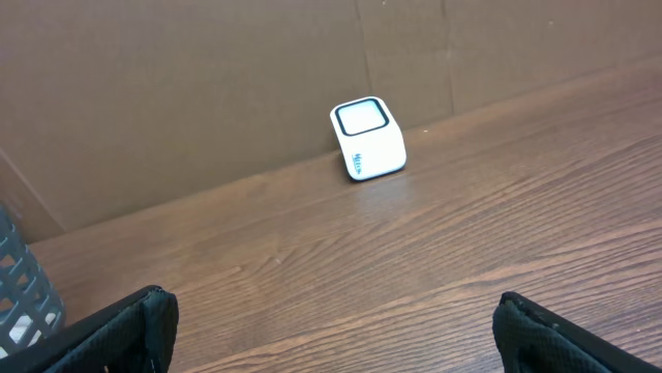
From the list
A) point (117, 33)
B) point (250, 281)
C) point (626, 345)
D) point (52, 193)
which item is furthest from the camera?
point (52, 193)

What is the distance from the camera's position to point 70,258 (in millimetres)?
527

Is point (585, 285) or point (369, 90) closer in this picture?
point (585, 285)

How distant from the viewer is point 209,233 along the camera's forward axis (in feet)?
1.60

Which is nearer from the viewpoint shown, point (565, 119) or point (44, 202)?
point (565, 119)

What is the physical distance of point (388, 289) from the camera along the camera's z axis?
1.042 feet

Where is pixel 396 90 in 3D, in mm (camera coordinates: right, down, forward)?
(116, -175, 606)

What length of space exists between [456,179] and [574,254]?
17.3 cm

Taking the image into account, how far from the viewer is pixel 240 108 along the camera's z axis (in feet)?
1.92

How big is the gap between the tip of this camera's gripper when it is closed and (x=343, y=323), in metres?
0.22

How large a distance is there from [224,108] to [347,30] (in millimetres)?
244

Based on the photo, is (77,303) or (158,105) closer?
(77,303)

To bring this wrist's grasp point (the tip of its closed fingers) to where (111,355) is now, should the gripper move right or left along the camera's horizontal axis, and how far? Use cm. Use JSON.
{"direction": "left", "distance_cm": 4.8}

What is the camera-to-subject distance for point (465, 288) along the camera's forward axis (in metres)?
0.30

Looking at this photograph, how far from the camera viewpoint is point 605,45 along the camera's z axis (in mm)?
627

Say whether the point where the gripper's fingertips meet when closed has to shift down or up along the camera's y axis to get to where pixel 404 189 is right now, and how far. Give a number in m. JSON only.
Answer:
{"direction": "up", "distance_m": 0.032}

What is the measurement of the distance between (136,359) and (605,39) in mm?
840

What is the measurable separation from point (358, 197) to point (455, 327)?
235 millimetres

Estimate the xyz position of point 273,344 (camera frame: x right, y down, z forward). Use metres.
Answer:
(-0.052, 0.138, 0.296)

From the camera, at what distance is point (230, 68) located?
1.812ft

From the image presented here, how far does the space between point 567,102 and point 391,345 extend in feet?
1.75

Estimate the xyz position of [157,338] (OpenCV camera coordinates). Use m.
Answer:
(-0.048, 0.041, 0.091)

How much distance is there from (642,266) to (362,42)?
1.534 ft

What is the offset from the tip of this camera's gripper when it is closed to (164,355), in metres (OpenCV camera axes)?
(-0.046, 0.013, -0.002)

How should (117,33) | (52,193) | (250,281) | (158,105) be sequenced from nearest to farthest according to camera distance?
(250,281) < (117,33) < (158,105) < (52,193)

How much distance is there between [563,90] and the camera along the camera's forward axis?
0.61 m

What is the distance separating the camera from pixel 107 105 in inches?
21.87
